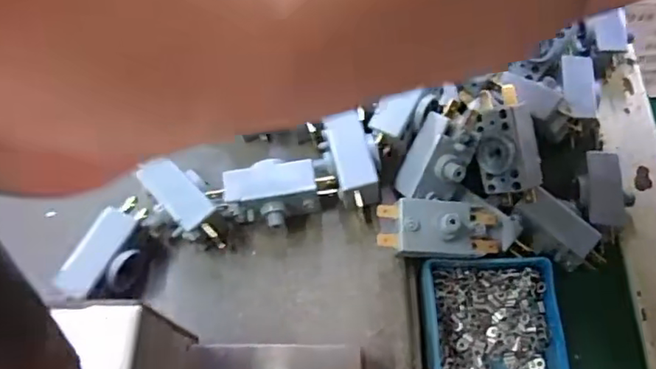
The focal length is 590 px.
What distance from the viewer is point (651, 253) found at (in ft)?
1.070

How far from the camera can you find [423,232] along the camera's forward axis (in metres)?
0.294

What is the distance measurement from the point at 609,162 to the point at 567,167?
2.9 centimetres

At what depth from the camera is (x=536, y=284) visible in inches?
12.32

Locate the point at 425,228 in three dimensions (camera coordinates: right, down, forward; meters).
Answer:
(0.051, 0.022, 0.294)

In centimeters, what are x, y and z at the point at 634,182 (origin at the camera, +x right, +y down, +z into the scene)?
(19.0, -0.1, 34.6)

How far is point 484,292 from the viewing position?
0.315 metres

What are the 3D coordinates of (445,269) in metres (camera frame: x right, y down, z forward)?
(0.066, 0.047, 0.317)

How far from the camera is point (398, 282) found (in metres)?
0.307

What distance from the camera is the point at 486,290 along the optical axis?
315mm

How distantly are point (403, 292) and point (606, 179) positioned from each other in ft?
0.441

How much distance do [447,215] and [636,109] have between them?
17.2 cm

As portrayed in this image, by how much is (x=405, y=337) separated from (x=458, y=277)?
0.152ft

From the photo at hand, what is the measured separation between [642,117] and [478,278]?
6.34 inches

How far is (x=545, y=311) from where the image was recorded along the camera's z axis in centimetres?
31.1

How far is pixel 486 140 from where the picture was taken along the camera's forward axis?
0.315 metres

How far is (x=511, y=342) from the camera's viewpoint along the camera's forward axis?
1.009 feet

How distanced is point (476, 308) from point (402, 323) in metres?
0.045
